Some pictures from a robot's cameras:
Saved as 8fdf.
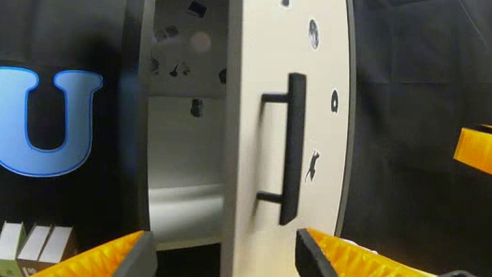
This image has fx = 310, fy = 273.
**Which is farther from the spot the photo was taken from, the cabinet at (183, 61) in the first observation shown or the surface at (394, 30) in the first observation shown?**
the surface at (394, 30) in the first observation shown

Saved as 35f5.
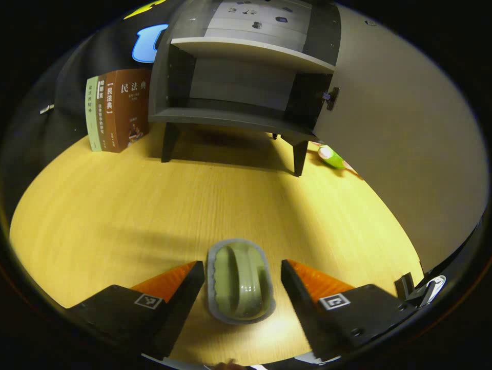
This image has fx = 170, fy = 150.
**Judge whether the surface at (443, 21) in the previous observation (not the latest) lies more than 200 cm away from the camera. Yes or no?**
no

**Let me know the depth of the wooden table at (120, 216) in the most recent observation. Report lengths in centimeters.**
approx. 21.2 cm

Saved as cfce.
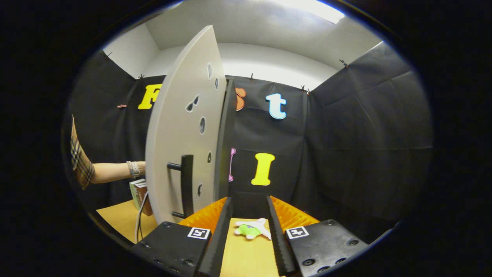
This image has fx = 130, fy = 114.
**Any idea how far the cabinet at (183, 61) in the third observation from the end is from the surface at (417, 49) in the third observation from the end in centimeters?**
approx. 105.2 cm

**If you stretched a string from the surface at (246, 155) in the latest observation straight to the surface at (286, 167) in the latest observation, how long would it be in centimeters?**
approx. 34.3 cm

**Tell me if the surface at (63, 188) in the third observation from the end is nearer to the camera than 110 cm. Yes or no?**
yes

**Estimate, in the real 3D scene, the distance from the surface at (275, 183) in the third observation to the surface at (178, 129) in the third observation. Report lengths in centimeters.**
approx. 93.0 cm

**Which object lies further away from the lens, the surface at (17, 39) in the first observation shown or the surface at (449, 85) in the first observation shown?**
the surface at (449, 85) in the first observation shown

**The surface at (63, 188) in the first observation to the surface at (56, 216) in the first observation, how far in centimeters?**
approx. 9.5 cm

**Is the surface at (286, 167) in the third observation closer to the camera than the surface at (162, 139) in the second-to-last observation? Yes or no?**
no

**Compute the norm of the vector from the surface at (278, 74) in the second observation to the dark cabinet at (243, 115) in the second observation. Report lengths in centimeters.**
approx. 27.0 cm

